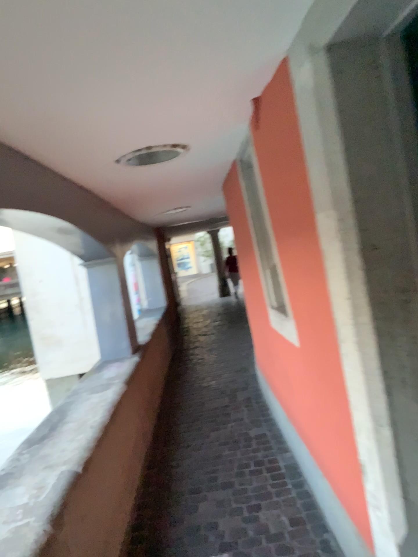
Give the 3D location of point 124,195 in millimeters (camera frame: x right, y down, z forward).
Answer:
(-696, -636, 3896)

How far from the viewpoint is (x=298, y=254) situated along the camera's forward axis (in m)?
1.97

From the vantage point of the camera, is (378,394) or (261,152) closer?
(378,394)

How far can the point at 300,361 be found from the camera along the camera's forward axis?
226cm

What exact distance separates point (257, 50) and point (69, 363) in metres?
3.13

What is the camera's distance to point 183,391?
183 inches

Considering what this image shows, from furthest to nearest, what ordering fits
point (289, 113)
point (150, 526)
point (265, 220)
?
point (265, 220) > point (150, 526) > point (289, 113)

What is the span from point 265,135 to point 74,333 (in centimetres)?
272

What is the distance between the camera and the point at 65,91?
4.75 feet

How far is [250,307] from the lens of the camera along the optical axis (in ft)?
11.5

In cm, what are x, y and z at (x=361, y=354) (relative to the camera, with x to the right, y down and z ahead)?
(46, 25, 141)

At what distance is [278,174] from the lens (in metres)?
1.76

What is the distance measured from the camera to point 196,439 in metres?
3.46

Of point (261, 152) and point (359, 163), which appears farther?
point (261, 152)

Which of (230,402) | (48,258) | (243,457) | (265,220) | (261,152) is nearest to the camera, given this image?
(261,152)

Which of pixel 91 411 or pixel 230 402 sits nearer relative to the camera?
pixel 91 411

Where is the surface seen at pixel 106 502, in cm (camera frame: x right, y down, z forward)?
(-48, 110, 224)

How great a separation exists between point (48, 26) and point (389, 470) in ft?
4.89

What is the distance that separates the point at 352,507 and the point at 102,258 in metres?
2.82

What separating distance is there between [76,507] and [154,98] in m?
1.57

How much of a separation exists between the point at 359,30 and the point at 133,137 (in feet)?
3.72

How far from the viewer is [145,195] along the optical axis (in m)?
4.05

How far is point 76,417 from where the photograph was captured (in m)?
2.56
